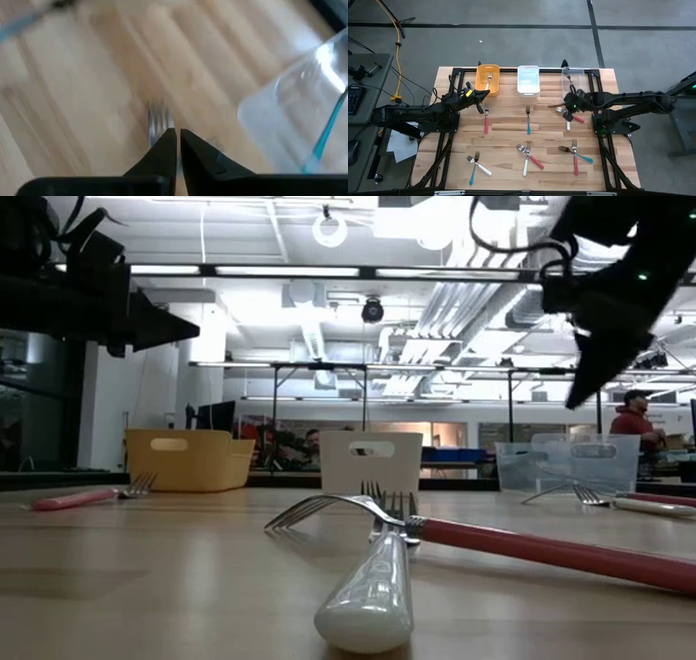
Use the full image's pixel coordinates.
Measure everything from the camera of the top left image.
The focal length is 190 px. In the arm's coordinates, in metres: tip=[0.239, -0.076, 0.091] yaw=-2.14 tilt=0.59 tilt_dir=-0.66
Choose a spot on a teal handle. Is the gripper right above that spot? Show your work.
Teal handle: at (324, 132)
Spot straight below the gripper: (165, 141)
Offset right in the image ≈ 0.194 m
Offset up in the image ≈ 0.012 m
Image right, in the arm's axes = (cos(yaw), sin(yaw)) = (cos(-2.14), sin(-2.14)) = (-0.539, -0.842)
Image up, in the arm's axes = (-sin(yaw), cos(yaw)) = (0.842, -0.539)
Move = offset right × image right + offset up × image up = 0.194 × (-0.539, -0.842) + 0.012 × (0.842, -0.539) = (-0.094, -0.170) m
Goal = tip + move = (0.239, -0.076) + (-0.094, -0.170) = (0.145, -0.246) m
Distance to move = √((-0.094)² + (-0.170)²) = 0.194 m
Lined up (within 0.02 m)? 0.194 ≥ 0.02, so no
